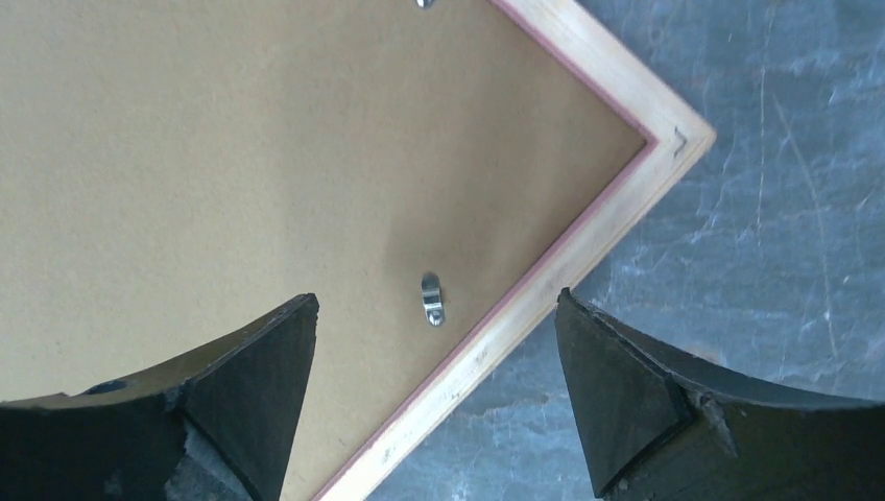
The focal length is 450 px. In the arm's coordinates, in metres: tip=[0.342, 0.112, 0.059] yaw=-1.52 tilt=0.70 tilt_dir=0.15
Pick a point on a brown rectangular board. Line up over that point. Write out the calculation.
Brown rectangular board: at (265, 150)
Going straight down, the gripper lands at: (446, 268)
Error right in the image ≈ -0.079 m
Error up in the image ≈ 0.051 m
Image right, in the arm's axes = (cos(yaw), sin(yaw)) = (cos(-1.52), sin(-1.52)) = (0.051, -0.999)
Image up, in the arm's axes = (-sin(yaw), cos(yaw)) = (0.999, 0.051)
Move = error right · image right + error up · image up = -0.079 · (0.051, -0.999) + 0.051 · (0.999, 0.051) = (0.047, 0.082) m
Target = tip + move = (0.342, 0.112) + (0.047, 0.082) = (0.389, 0.194) m
Length of the move = √(0.047² + 0.082²) = 0.095 m
Lined up already (within 0.02 m)? 0.095 ≥ 0.02, so no
